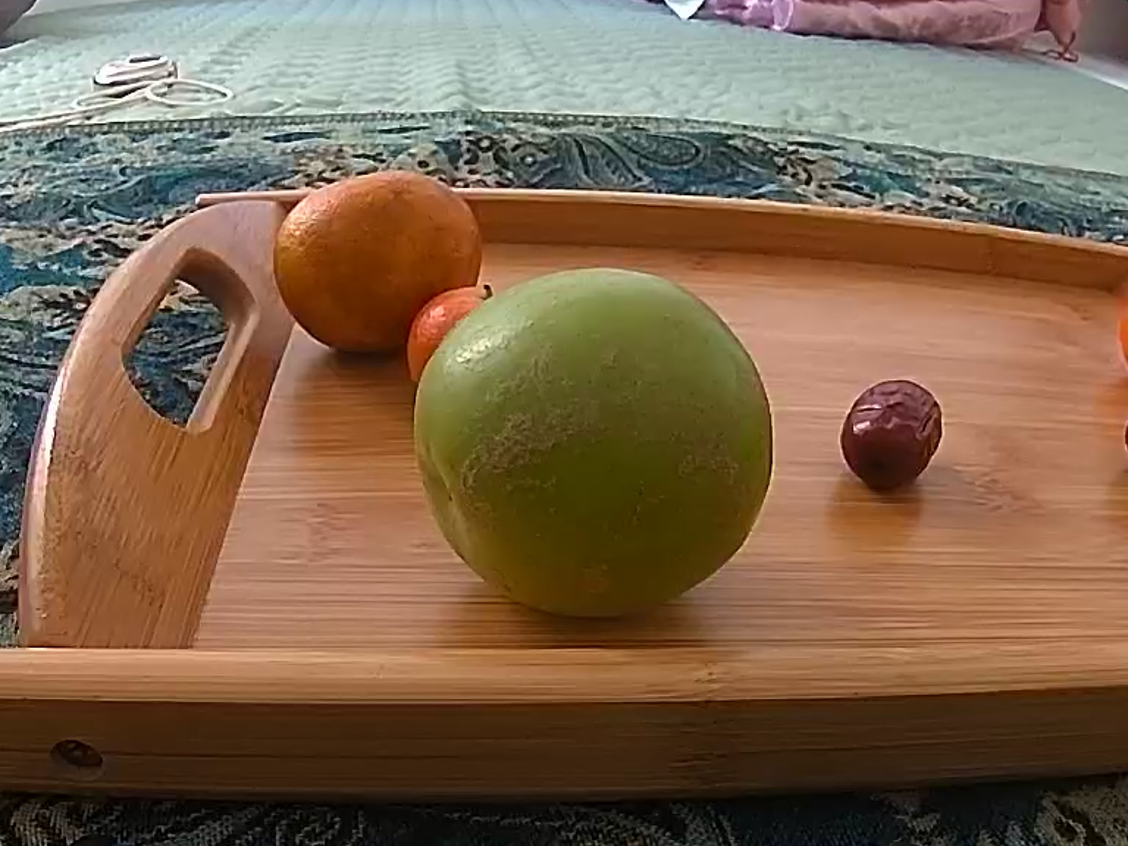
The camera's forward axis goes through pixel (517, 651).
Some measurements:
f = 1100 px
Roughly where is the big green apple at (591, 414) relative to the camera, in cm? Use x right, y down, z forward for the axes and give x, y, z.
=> (1.3, -2.5, 16.0)
